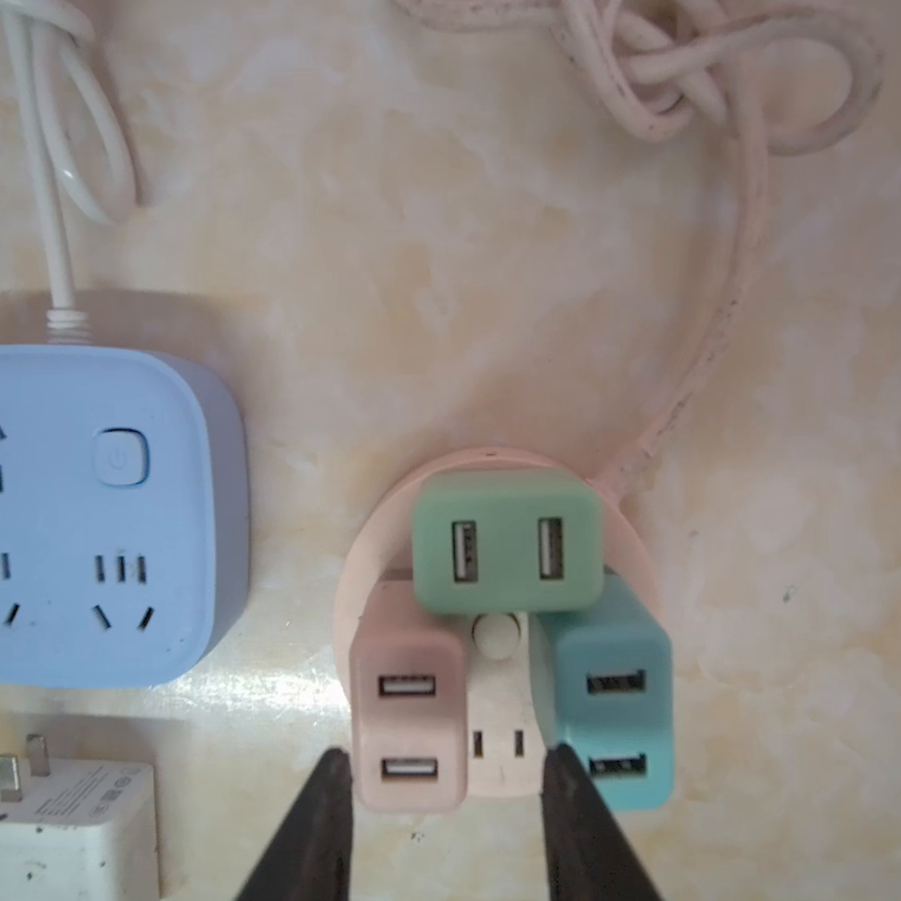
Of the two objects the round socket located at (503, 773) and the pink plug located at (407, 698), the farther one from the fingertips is the round socket.
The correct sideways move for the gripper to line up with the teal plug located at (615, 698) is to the right.
